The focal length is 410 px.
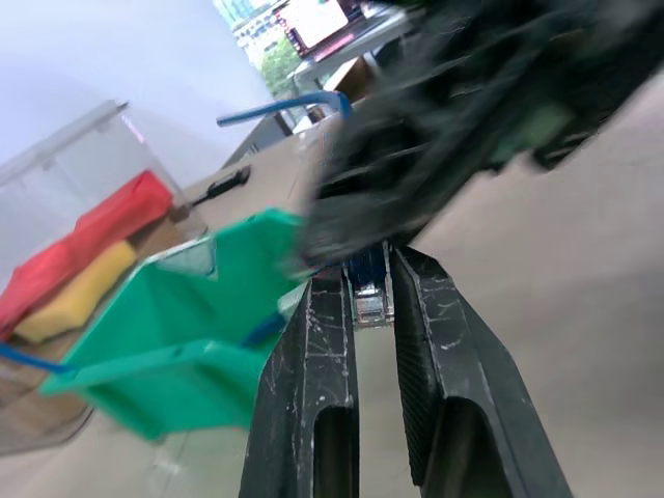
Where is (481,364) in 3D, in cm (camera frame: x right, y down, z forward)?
(2.2, 1.7, 6.1)

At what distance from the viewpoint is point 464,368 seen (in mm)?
60

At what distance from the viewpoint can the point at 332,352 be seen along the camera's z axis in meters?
0.064

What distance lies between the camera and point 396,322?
82mm

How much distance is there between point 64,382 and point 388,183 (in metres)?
0.241

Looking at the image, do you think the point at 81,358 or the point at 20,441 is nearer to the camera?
the point at 81,358

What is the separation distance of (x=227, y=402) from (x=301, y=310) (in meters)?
0.159

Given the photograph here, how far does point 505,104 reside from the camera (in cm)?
7.9

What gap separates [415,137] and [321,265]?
3.1 centimetres

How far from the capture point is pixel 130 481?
0.252 metres

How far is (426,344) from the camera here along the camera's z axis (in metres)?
0.064

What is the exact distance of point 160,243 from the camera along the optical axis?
45.2 centimetres

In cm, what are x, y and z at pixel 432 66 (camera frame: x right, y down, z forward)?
(1.9, -3.6, 7.9)

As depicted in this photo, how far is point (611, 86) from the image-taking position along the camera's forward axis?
3.29 inches

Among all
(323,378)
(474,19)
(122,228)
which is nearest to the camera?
(323,378)

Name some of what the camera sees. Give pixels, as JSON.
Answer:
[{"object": "blue cable", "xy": [367, 300]}]

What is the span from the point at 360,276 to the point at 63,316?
1.129 feet

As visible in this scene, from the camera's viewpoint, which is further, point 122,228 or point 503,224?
point 122,228
